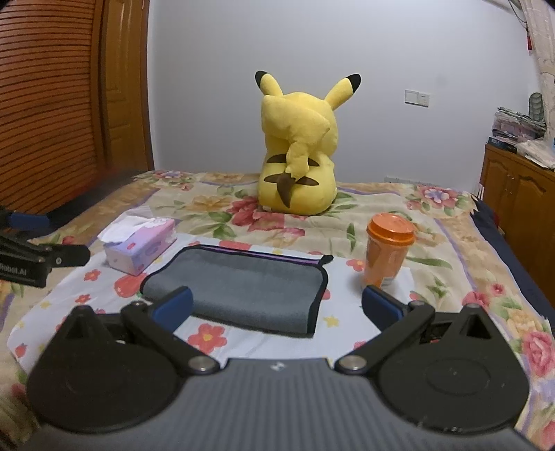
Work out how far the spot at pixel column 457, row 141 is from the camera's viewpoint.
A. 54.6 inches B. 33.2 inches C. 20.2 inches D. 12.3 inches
A.
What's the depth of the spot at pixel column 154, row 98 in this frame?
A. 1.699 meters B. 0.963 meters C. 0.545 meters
A.
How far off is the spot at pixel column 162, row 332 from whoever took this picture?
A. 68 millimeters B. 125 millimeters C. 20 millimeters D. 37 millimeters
A.
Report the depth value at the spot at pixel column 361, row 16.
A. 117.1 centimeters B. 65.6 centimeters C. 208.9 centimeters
A.
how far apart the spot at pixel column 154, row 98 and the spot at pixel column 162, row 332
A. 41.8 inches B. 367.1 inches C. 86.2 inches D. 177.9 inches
C.
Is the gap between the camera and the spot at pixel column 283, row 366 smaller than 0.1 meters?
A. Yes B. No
A.
